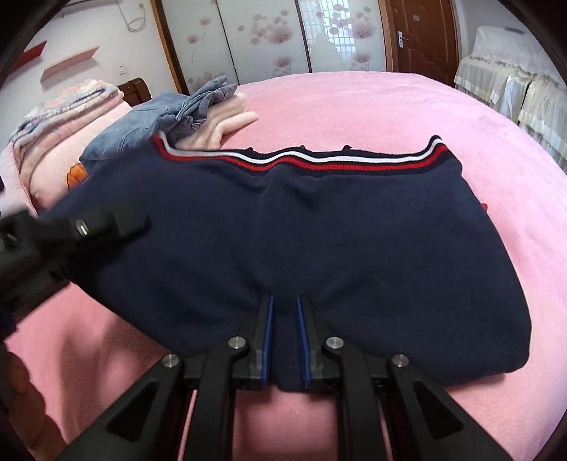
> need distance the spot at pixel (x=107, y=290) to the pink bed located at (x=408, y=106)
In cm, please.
54.5cm
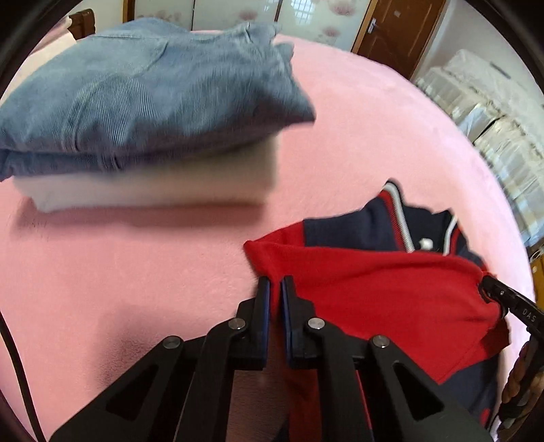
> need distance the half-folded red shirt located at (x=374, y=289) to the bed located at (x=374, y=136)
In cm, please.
22.3cm
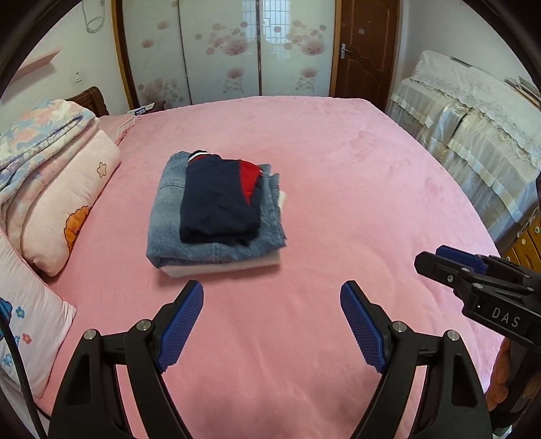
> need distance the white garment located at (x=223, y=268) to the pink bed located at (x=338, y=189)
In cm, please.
39.8cm
